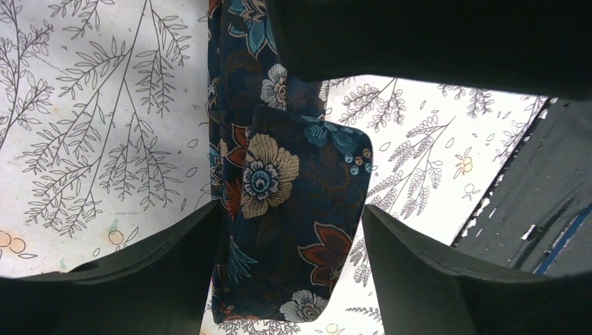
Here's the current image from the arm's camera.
[request] Which sits further from the lens, point <452, 262> or point <309, 232>?
[reply] Point <309, 232>
[request] In terms of distance from the camera, does point <304, 254> exceed point <128, 292>?
[reply] Yes
[request] Work out how far point <249, 303> is from the camera's viewpoint. [mm] Roughly is fine.
[reply] 114 mm
[request] What is the direct line distance between point <309, 232> and point <482, 270>? [mm] Roughly is fine.
[reply] 52 mm
[request] Is the distance from the camera to point <482, 270> greater than the distance to point <359, 197>?
[reply] No
[request] Work out how far point <249, 303> is from point <452, 262>. [mm] Roughly is fine.
[reply] 74 mm
[request] Measure the straight-line distance from point <359, 197> to point <128, 292>. [mm] Roughly is fine.
[reply] 69 mm
